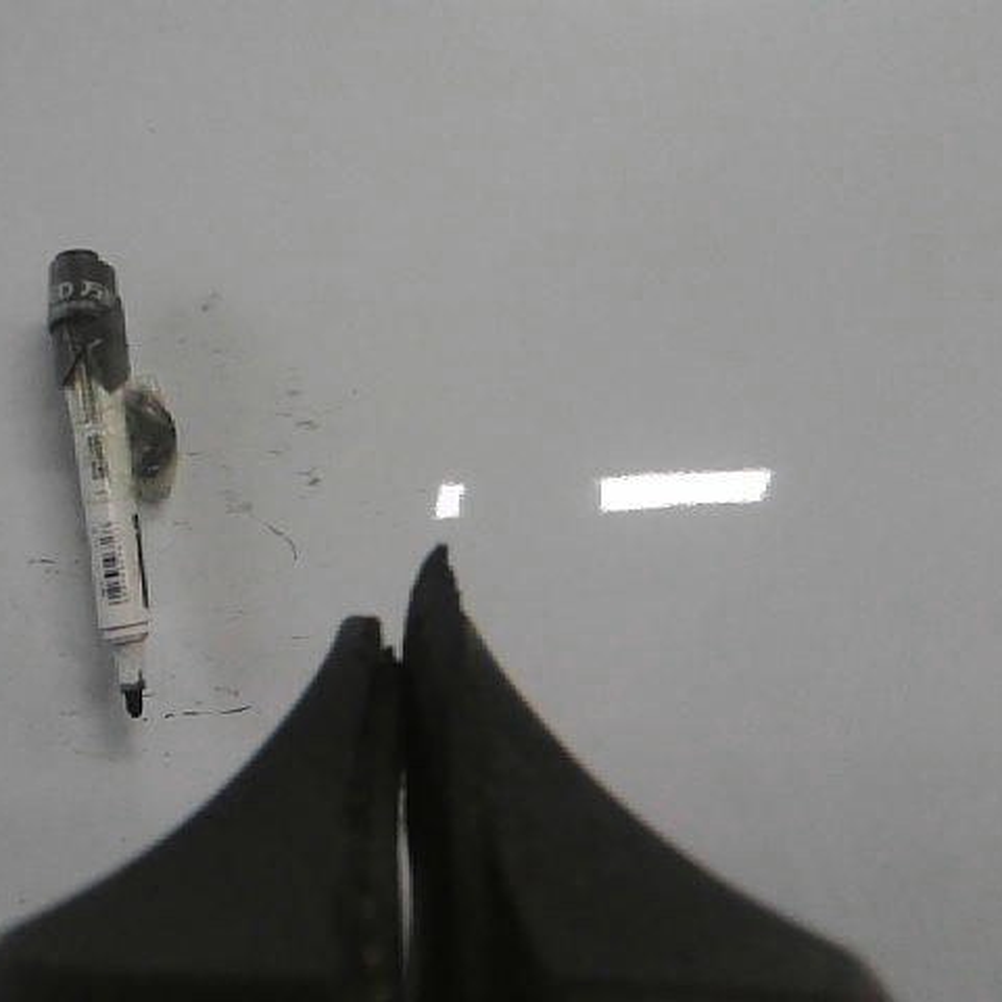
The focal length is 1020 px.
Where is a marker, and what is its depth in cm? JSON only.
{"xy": [86, 322], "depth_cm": 30.1}
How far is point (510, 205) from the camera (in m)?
0.34
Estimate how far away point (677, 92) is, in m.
0.35
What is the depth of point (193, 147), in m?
0.34
